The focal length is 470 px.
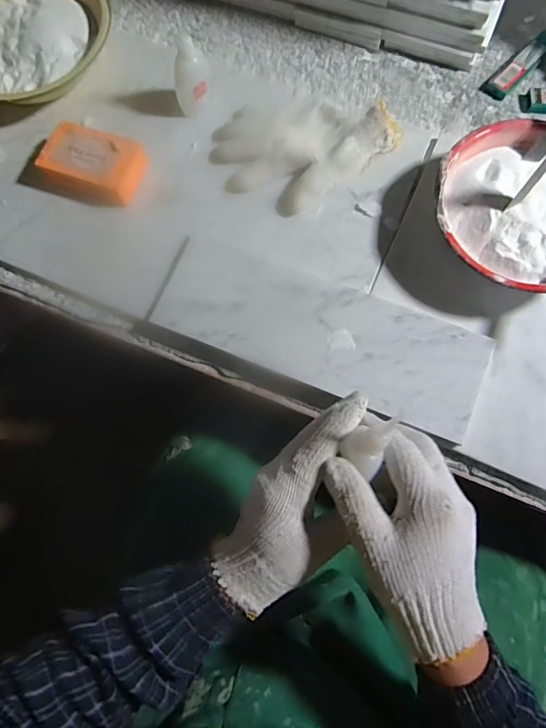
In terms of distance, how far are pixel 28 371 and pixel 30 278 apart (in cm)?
50.7

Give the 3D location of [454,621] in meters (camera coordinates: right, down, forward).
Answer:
(0.109, 0.154, 0.282)

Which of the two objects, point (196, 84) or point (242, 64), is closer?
point (196, 84)

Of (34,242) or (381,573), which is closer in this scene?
(381,573)

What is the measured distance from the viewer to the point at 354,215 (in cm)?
47.2

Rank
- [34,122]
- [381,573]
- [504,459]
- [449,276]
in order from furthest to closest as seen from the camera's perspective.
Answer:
[34,122], [449,276], [504,459], [381,573]

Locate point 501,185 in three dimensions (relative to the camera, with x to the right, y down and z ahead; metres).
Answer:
(0.206, -0.161, 0.422)

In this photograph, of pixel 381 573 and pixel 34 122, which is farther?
pixel 34 122

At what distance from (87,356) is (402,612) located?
849 mm

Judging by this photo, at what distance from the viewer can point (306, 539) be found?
1.056 feet

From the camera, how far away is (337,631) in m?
0.422

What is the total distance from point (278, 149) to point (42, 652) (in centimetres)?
47.0

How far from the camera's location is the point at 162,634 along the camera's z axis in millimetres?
322

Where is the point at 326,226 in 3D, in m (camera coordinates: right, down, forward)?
(0.053, -0.137, 0.468)

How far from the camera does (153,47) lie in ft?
1.751

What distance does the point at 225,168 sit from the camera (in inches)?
19.14

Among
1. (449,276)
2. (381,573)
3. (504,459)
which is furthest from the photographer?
(449,276)

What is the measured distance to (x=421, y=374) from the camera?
0.420 m

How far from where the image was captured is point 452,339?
0.423 metres

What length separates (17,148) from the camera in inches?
19.84

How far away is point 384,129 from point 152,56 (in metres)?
0.279

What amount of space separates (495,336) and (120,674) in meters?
0.406

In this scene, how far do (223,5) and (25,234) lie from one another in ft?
1.182
